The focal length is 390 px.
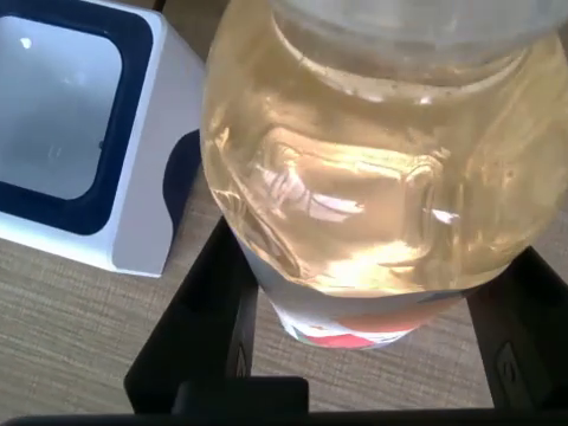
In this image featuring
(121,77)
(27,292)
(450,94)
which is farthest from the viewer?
(27,292)

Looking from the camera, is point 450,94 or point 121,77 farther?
point 121,77

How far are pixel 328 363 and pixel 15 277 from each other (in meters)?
0.17

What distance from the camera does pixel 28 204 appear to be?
16.2 centimetres

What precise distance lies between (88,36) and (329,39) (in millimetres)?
127

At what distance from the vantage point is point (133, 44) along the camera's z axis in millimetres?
152

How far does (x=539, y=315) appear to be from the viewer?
0.07 m

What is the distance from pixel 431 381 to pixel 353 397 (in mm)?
38

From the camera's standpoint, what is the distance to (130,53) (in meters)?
0.15

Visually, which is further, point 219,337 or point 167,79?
point 167,79

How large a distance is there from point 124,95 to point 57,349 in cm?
14.3

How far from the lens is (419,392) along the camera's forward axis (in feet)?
0.58

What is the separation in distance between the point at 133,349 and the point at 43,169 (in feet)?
0.33

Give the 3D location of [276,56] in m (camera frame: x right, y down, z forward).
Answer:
(-0.001, -0.031, 0.076)

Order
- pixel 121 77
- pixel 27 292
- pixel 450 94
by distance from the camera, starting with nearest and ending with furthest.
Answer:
pixel 450 94, pixel 121 77, pixel 27 292

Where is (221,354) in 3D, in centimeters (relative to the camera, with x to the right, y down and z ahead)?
(-1.1, 2.6, 7.3)

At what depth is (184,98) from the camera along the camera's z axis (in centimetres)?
16.9

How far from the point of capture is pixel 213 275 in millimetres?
90

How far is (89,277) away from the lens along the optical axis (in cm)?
21.5

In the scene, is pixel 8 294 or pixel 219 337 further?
pixel 8 294

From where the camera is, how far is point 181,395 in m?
0.06

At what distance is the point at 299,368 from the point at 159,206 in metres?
0.10

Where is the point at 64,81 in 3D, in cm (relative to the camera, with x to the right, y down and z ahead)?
(-8.7, -5.3, 16.2)
